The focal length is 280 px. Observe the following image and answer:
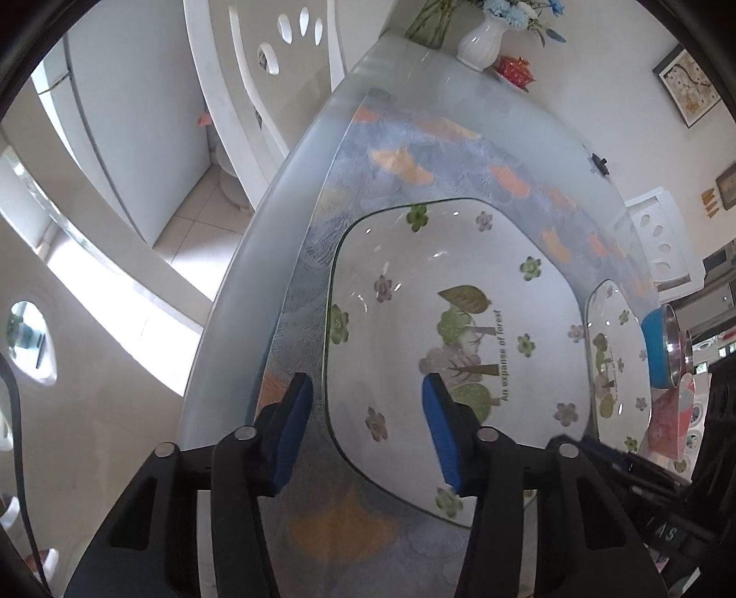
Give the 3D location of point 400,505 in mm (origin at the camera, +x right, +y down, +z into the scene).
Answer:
(19, 107, 124)

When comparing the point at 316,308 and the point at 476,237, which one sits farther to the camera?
the point at 476,237

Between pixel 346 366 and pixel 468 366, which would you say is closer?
pixel 346 366

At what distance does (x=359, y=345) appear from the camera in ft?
0.451

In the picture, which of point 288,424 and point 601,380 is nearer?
point 288,424

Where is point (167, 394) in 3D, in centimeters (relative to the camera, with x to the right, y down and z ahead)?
(-17.3, 7.7, 19.5)

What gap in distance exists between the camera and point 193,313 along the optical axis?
0.682ft

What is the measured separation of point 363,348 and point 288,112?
31.7 centimetres

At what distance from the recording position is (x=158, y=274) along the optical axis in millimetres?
166

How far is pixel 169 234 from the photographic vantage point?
87.8cm

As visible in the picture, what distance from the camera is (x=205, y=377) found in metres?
0.123

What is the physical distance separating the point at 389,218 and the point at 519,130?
412 mm

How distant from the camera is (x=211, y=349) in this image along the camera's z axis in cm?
12.9

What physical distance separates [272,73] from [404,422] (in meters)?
0.358

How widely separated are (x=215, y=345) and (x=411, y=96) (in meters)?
0.348

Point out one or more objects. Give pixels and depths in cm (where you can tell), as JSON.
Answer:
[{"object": "glass worktop", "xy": [294, 193]}, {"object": "white hexagonal floral dish", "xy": [441, 331], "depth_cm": 16.3}, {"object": "blue-walled steel bowl", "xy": [663, 349]}]

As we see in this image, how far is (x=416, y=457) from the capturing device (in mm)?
127

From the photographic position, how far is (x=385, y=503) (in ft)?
0.402
